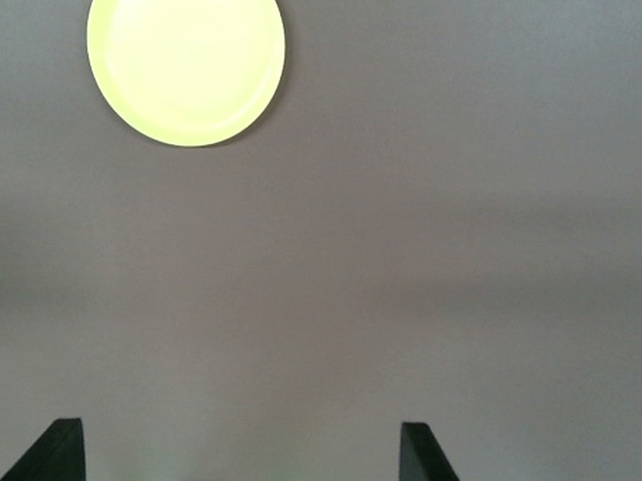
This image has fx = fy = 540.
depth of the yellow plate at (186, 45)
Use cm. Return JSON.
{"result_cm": 51.2}
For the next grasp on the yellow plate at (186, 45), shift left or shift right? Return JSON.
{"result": "left"}
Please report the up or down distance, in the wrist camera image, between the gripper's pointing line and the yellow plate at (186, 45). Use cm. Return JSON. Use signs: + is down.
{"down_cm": -20.5}
